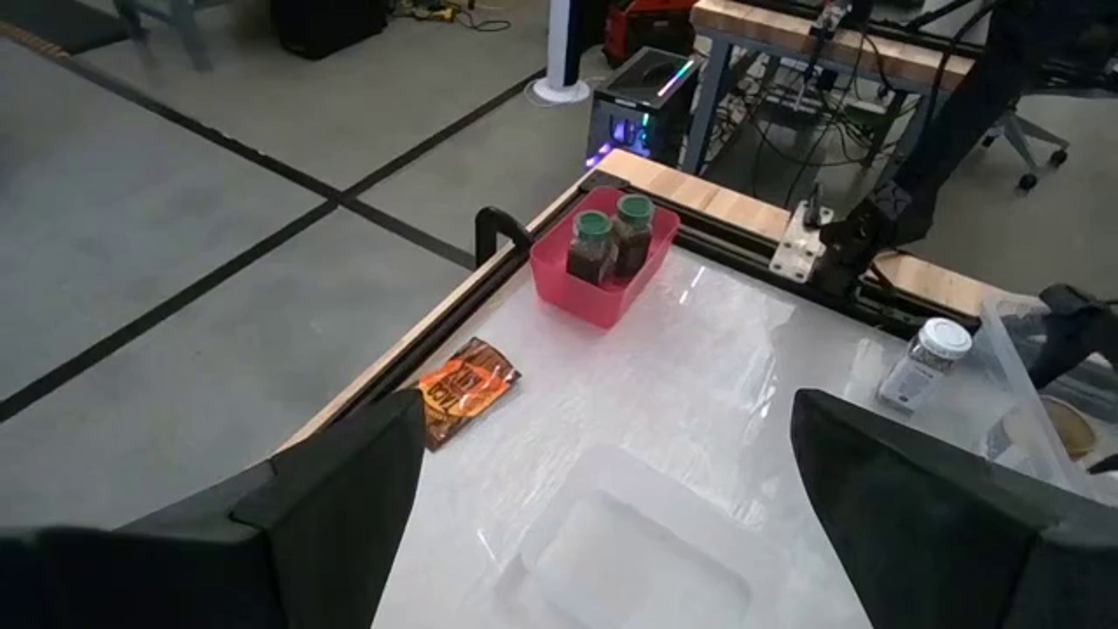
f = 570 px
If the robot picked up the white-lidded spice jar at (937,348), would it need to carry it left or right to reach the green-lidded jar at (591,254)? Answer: left
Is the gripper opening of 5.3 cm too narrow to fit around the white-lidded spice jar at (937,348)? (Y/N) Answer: N
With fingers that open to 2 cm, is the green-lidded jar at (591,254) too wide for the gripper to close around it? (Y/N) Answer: Y
